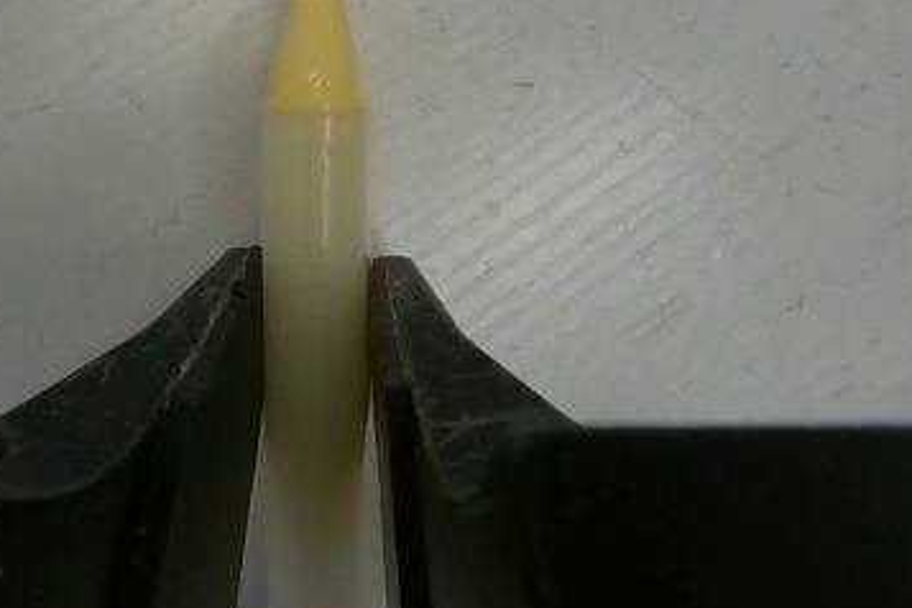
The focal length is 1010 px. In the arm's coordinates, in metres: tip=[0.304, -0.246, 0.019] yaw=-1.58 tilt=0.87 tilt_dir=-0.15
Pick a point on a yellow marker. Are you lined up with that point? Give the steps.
Yellow marker: at (315, 371)
Going straight down, the gripper lands at: (315, 277)
Error right in the image: about -0.002 m
Error up in the image: about -0.012 m
Image right, in the arm's axes = (cos(yaw), sin(yaw)) = (cos(-1.58), sin(-1.58)) = (-0.009, -1.000)
Image up, in the arm's axes = (-sin(yaw), cos(yaw)) = (1.000, -0.009)
Move = error right * image right + error up * image up = -0.002 * (-0.009, -1.000) + (-0.012) * (1.000, -0.009) = (-0.012, 0.002) m
New position = tip + move = (0.304, -0.246) + (-0.012, 0.002) = (0.292, -0.244) m
Distance to move = sqrt((-0.012)^2 + 0.002^2) = 0.012 m
Lined up (within 0.02 m)? 0.012 < 0.02, so yes
